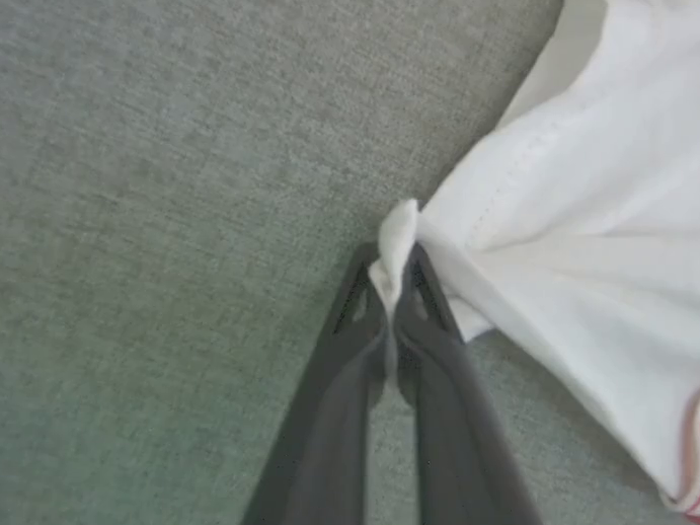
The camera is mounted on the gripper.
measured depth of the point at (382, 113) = 10cm
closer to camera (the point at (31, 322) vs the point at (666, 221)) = The point at (31, 322)
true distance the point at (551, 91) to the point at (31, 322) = 12cm
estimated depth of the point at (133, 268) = 10cm
